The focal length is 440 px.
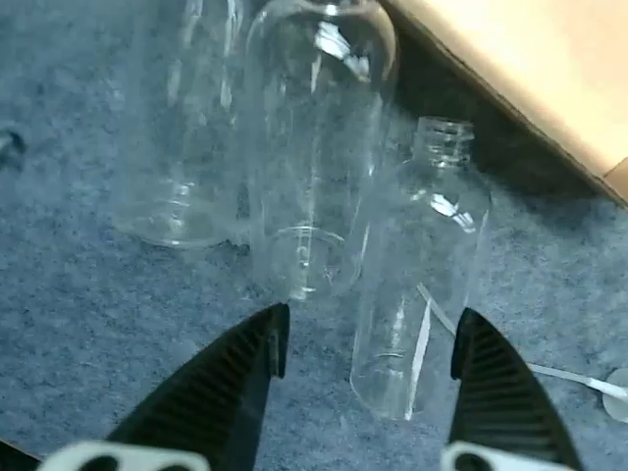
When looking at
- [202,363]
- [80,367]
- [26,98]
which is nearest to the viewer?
[202,363]

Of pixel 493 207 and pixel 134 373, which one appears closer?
pixel 493 207

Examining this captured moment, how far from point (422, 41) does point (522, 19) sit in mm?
39

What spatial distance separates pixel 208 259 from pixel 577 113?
0.157m

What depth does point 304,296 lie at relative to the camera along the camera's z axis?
0.643ft

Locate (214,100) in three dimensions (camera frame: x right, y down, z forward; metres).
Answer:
(-0.042, -0.052, 0.169)

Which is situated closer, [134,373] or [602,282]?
[602,282]

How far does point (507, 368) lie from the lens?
99mm

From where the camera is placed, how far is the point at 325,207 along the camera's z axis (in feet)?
0.597

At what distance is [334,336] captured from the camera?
0.665ft

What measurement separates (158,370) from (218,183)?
9.8 centimetres

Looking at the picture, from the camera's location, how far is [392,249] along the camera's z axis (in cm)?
18.7

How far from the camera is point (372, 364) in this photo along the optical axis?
0.680 ft

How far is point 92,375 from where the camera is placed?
212 millimetres

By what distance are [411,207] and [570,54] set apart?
0.078 metres

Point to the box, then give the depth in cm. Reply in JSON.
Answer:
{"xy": [530, 69], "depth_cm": 16.1}

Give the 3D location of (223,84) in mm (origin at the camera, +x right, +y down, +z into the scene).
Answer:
(-38, -57, 167)

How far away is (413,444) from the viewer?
0.223m
